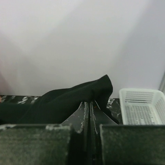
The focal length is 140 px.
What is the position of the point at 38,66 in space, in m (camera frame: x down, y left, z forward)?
(-0.093, 0.262, 0.819)

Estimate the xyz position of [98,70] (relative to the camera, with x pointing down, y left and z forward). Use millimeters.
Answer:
(-73, -92, 786)

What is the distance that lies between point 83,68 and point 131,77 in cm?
29.2

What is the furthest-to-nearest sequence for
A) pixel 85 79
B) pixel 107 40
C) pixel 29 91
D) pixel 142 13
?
pixel 29 91 > pixel 85 79 > pixel 107 40 > pixel 142 13

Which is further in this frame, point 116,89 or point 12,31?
point 116,89

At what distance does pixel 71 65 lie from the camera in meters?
0.786

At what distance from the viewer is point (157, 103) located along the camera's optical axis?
784 mm

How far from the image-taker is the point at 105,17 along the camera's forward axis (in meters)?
0.611

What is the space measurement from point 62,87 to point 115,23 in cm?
50.6

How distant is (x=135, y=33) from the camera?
0.635 m

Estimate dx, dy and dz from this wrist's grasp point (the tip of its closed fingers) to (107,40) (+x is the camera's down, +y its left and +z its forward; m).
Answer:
(-0.234, -0.120, 0.522)

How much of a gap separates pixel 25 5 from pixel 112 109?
707 millimetres

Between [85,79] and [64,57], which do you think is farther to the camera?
[85,79]

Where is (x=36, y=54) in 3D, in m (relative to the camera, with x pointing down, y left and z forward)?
(-0.156, 0.257, 0.769)

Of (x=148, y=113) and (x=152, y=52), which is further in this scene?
(x=148, y=113)

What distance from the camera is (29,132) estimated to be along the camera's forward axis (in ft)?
0.111

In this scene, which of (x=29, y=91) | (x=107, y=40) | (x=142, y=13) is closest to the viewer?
(x=142, y=13)

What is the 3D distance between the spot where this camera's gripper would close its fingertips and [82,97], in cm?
1.0

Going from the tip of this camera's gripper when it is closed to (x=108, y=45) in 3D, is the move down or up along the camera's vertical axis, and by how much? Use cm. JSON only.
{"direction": "up", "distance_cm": 21.1}

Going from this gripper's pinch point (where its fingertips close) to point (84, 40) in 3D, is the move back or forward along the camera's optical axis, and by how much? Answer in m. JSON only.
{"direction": "forward", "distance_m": 0.536}

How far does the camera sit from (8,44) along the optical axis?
29.55 inches

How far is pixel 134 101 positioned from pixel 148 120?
0.487 feet

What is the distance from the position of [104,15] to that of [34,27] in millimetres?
342

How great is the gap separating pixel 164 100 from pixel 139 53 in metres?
0.299

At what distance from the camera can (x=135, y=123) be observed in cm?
72.6

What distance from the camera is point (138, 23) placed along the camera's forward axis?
1.992 ft

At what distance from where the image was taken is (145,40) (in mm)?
648
